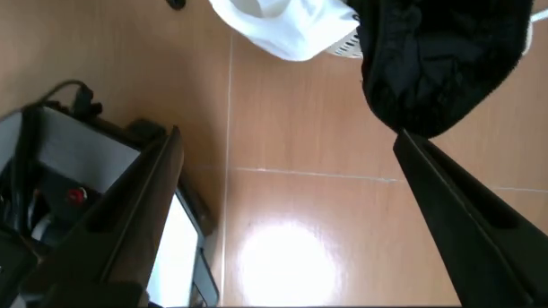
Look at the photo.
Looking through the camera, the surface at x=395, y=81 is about 368 mm away.
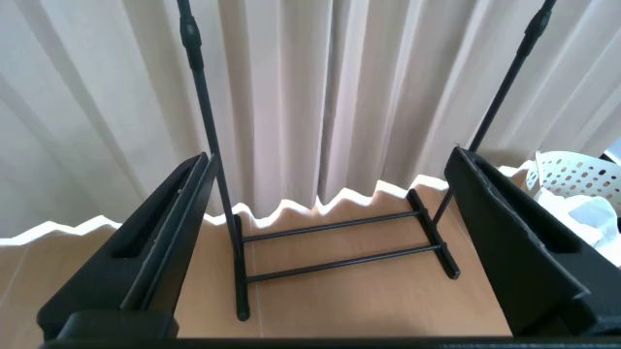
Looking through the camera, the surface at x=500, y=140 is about 1294 mm away.
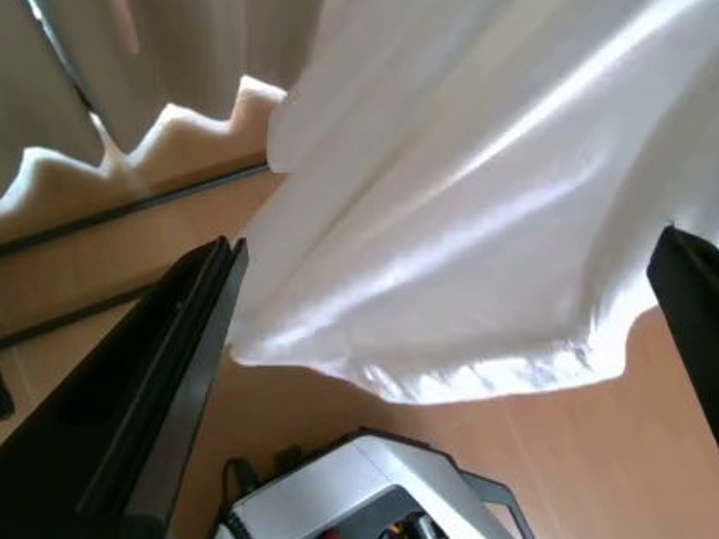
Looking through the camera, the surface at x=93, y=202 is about 1134 mm away.
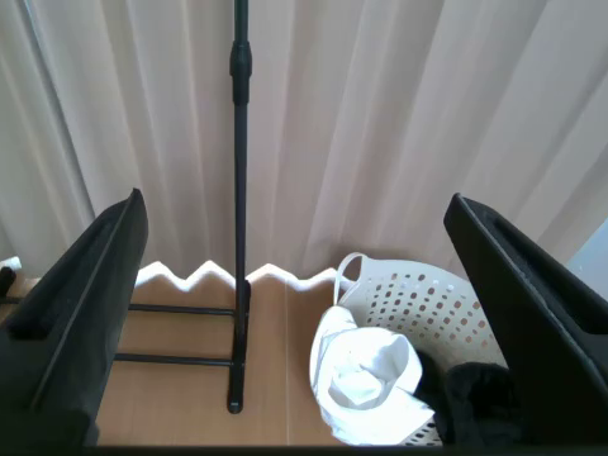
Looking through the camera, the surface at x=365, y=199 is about 1126 mm away.
